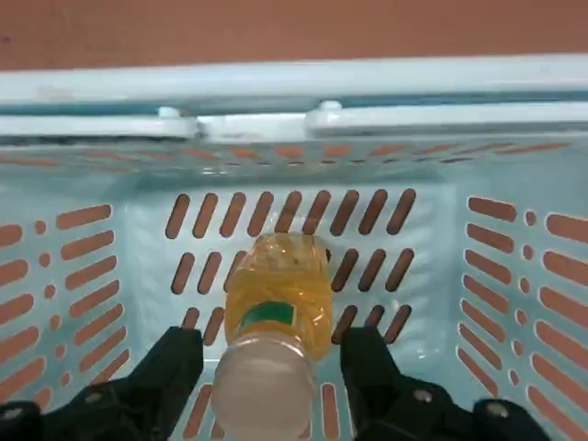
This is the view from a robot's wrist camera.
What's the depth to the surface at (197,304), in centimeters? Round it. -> around 29 cm
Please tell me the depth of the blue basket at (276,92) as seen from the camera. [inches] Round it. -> around 4 in
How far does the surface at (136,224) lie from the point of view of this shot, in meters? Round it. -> around 0.28 m
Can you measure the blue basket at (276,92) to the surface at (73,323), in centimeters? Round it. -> around 21 cm
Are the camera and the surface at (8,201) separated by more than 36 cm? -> no
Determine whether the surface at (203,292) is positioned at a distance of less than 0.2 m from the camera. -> no
